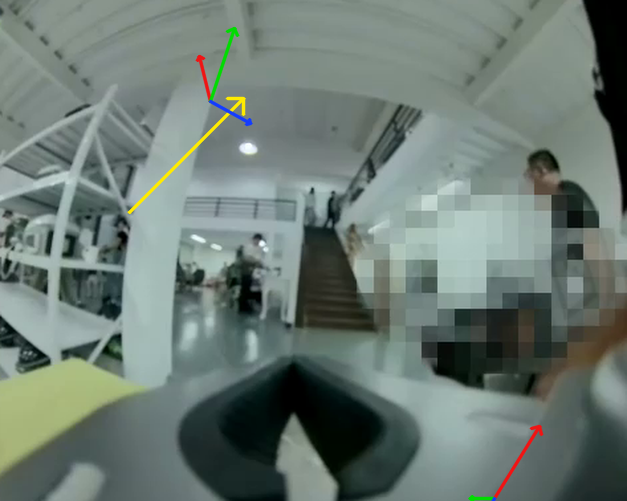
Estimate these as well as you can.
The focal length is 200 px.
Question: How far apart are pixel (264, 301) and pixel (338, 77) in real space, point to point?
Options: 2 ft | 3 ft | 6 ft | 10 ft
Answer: 10 ft

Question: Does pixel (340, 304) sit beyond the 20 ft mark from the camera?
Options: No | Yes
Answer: No

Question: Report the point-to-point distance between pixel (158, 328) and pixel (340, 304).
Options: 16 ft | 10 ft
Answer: 10 ft

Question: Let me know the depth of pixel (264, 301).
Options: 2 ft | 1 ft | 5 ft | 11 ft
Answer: 11 ft

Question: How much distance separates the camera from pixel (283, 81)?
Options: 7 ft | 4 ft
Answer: 4 ft

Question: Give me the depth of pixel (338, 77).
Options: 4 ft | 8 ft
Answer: 4 ft

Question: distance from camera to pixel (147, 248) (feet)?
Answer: 3 ft

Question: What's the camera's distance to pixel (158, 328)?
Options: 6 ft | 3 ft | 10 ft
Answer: 3 ft

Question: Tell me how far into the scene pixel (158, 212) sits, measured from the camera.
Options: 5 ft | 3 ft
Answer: 3 ft

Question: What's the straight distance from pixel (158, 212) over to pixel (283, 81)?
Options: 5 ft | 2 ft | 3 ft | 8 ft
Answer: 5 ft

